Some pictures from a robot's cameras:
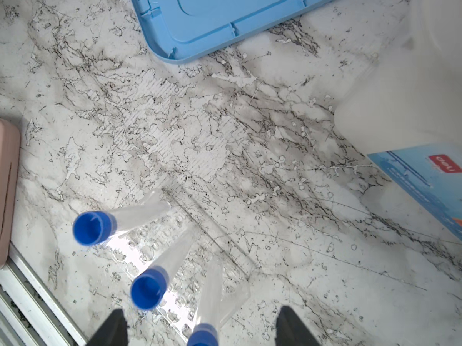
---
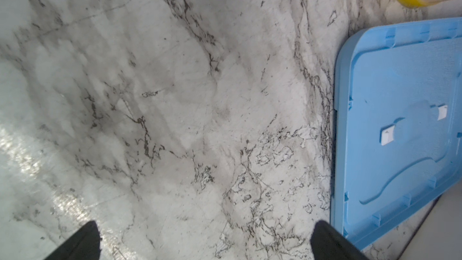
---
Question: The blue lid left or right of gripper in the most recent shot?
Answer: Right.

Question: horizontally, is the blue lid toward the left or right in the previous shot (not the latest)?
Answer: Left.

